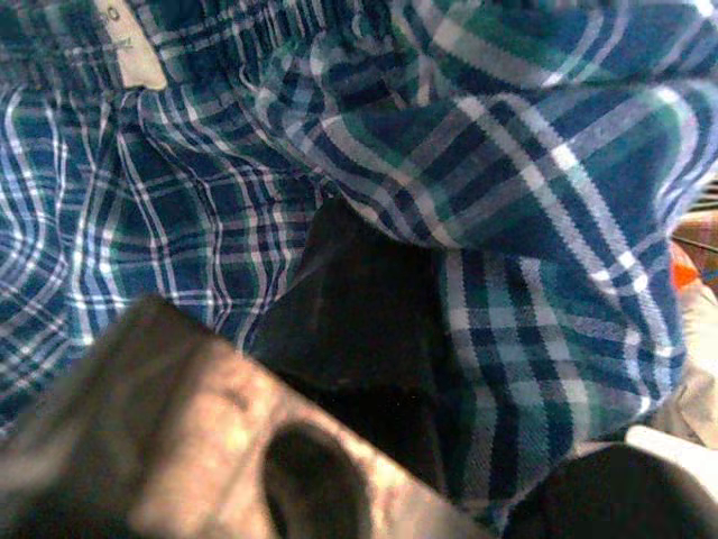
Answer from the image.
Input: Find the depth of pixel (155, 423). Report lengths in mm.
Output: 49
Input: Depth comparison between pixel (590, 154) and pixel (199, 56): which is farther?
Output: pixel (199, 56)
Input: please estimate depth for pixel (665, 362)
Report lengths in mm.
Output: 66
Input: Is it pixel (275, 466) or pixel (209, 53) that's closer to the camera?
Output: pixel (275, 466)
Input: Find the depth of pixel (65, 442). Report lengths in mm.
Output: 41
